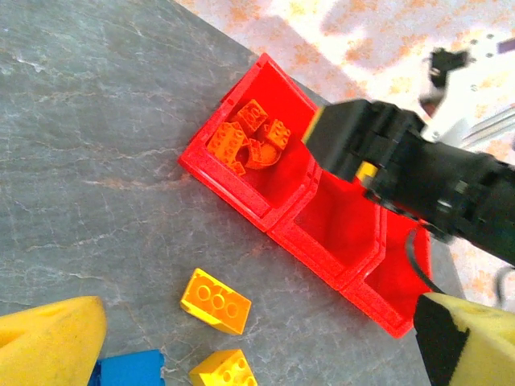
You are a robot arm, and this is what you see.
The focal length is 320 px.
Projected onto the approach axis, the distance from the fingertips to the bins near (233, 193) comes to 22.2 centimeters.
Relative to the jaws, the side-to-side position of the bins near (233, 193) is 2.5 centimeters left.
